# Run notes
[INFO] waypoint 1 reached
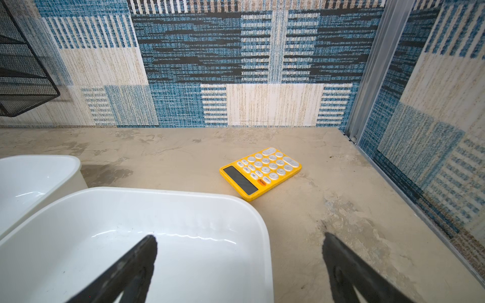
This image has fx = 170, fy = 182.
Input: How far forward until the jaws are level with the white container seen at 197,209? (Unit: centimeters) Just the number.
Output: 8.8
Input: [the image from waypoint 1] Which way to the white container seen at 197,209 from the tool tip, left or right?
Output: left
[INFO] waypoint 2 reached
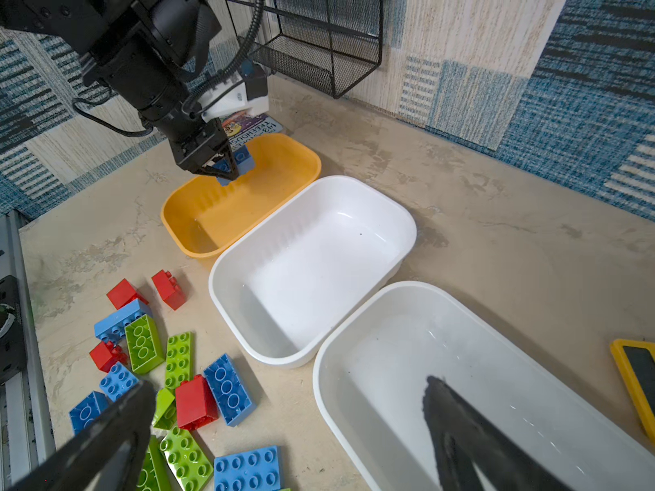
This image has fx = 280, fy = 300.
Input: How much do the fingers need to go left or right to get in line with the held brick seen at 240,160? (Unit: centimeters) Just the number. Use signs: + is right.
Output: -6.7
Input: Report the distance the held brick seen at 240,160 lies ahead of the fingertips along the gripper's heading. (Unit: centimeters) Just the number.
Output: 35.8
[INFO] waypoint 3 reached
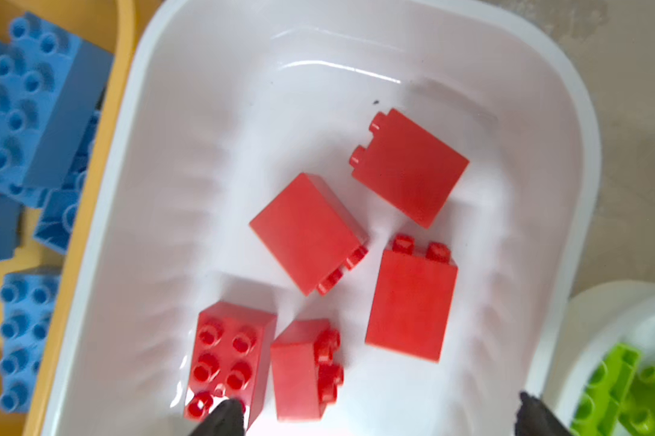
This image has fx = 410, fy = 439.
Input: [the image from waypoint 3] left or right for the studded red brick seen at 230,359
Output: left
